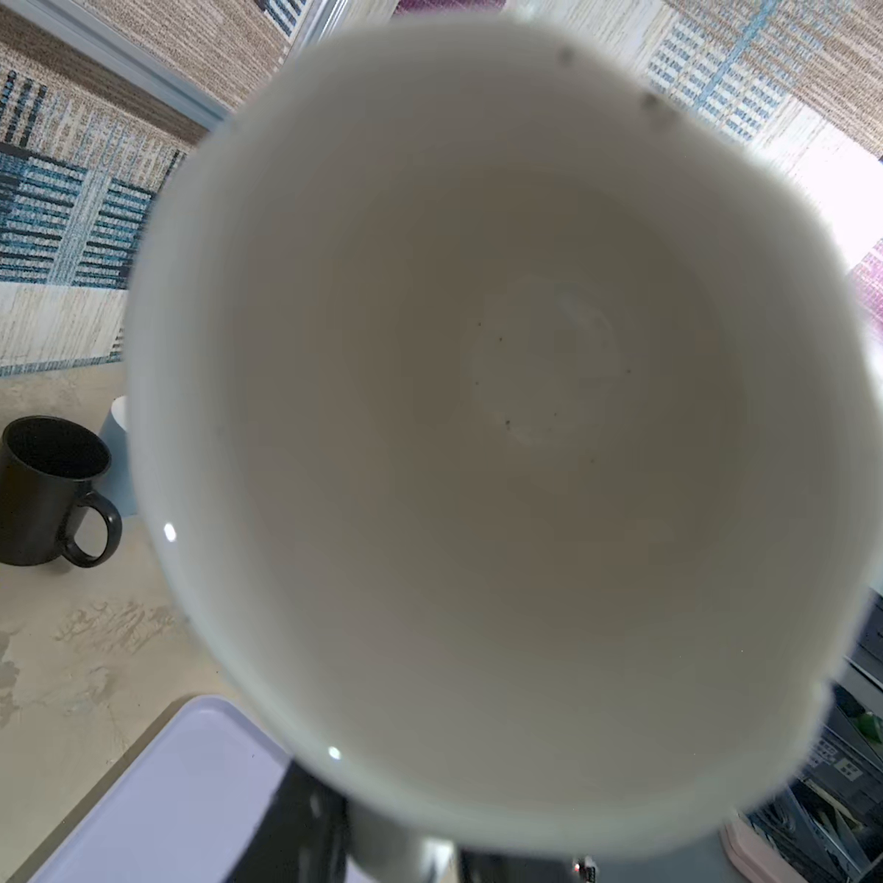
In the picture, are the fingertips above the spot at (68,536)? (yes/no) No.
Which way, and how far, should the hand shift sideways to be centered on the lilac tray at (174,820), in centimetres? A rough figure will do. Looks like 17 cm left.
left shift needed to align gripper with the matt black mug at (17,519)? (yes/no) Yes
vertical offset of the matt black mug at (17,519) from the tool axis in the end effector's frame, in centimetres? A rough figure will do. Move the gripper 16 cm down.
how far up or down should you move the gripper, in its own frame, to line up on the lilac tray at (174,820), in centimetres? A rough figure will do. You'd move 31 cm down.
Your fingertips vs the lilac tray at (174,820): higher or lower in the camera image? In the camera image, the fingertips appear higher than the lilac tray at (174,820).
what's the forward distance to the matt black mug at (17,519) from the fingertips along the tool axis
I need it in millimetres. Around 267 mm to go.
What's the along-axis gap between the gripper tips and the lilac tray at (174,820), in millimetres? 134 mm along the approach axis.
